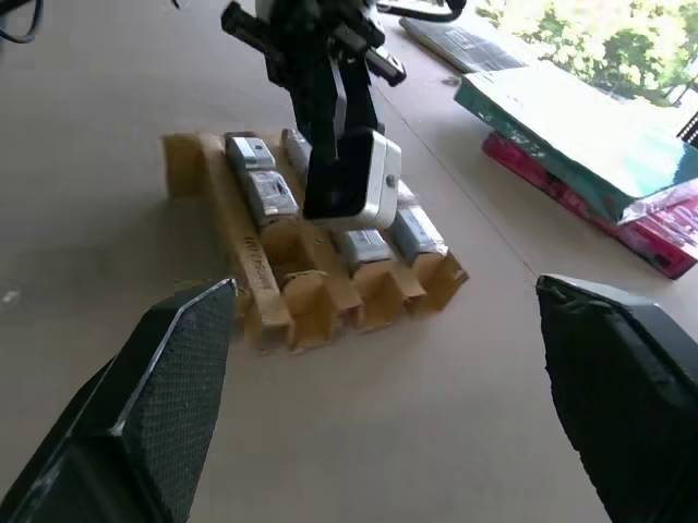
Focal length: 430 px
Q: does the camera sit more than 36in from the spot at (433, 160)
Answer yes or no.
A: no
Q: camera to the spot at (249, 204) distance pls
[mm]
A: 288mm
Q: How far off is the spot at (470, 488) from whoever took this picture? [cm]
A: 22.9cm
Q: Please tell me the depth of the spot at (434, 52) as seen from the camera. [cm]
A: 63.1cm
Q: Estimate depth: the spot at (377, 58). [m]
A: 0.239m
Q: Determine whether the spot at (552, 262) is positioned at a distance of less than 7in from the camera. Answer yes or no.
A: no
